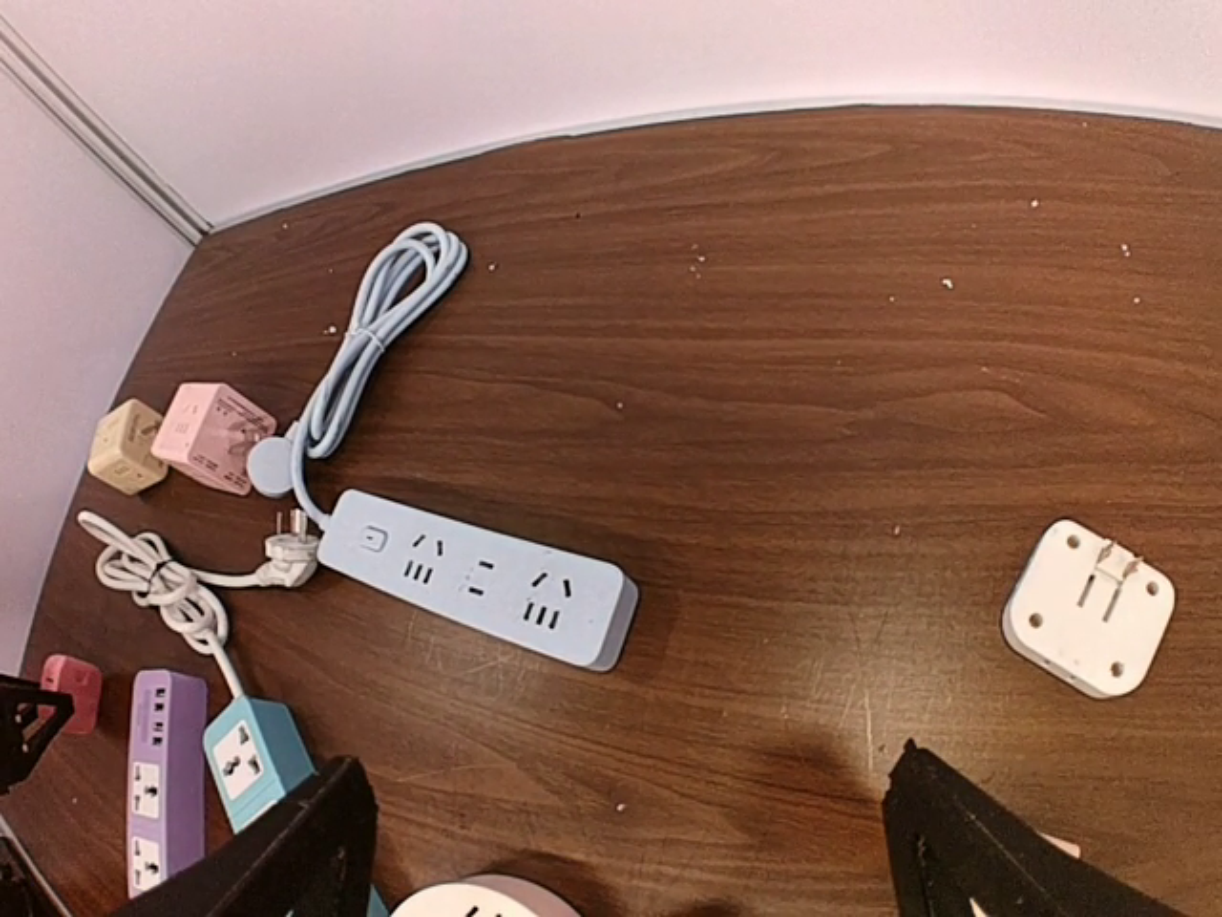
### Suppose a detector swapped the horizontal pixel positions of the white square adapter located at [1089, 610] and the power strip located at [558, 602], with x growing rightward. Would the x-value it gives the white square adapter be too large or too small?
Too small

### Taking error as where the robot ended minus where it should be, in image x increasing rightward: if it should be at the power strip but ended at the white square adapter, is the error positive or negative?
Positive

